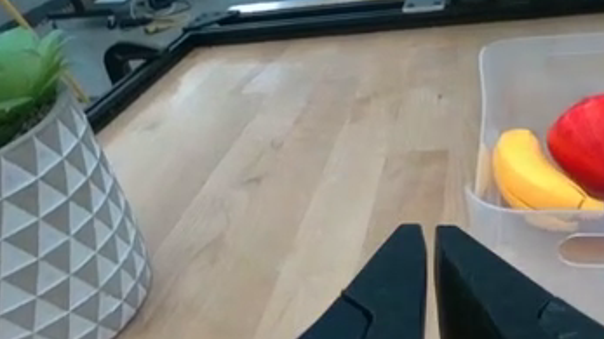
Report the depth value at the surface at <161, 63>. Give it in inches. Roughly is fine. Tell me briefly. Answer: The surface at <161, 63> is at a depth of 28 in.
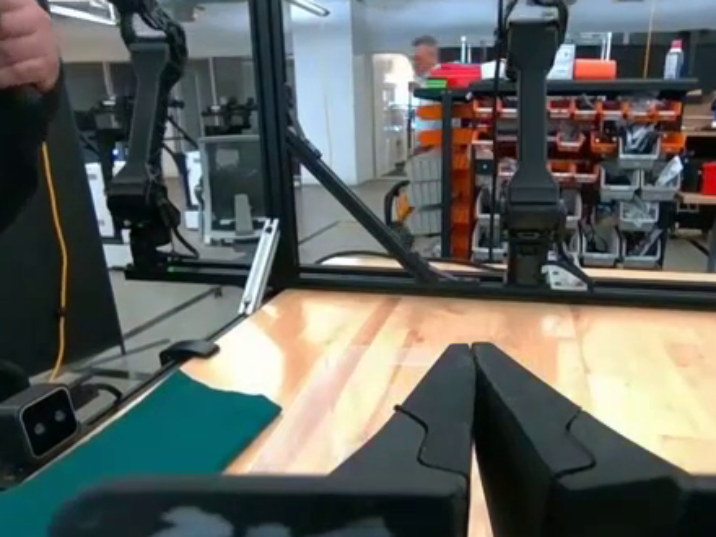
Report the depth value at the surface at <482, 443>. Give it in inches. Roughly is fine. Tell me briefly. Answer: The surface at <482, 443> is at a depth of 3 in.
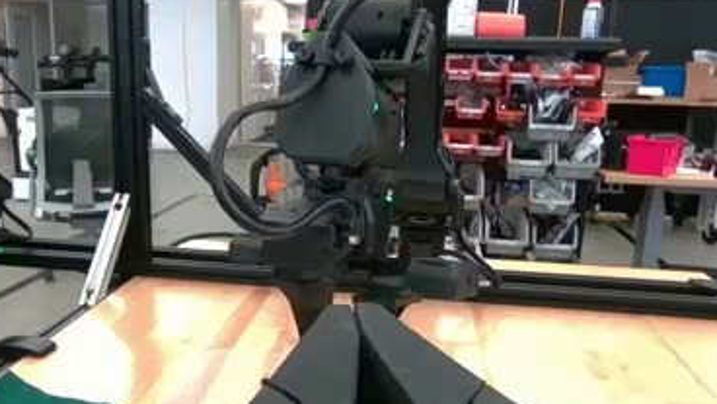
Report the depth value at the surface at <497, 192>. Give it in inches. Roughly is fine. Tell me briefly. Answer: The surface at <497, 192> is at a depth of 96 in.
